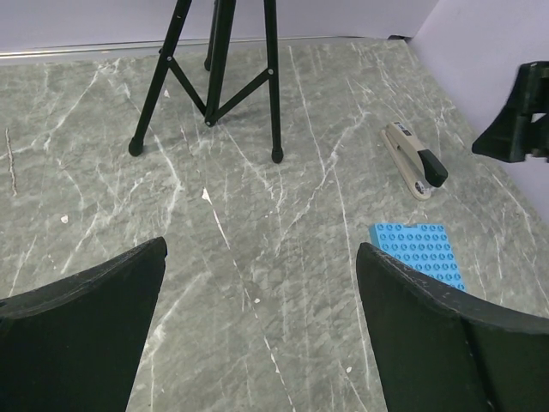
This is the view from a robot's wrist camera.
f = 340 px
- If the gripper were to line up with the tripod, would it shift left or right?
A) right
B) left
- B
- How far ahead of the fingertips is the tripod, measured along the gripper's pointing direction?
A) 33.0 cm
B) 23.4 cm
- A
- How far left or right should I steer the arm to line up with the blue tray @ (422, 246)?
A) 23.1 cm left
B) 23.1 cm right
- B
